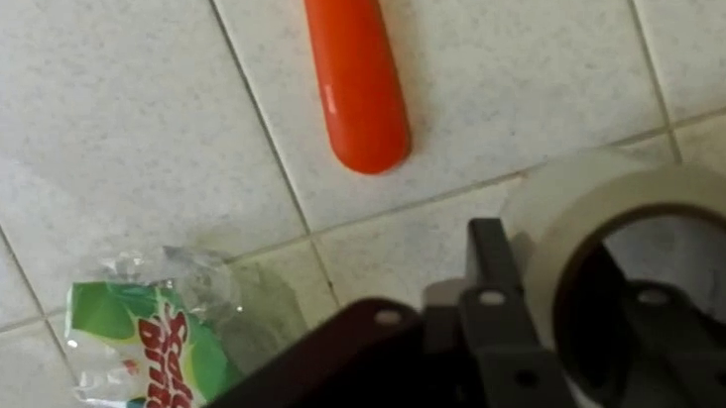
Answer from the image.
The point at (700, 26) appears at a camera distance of seven inches.
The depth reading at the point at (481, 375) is four inches.
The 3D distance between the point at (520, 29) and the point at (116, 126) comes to five inches.
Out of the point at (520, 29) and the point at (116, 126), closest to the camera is the point at (520, 29).
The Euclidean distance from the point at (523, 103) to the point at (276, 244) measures three inches.
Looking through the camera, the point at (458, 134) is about eight inches away.
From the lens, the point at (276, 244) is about nine inches away.
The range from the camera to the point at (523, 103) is eight inches.
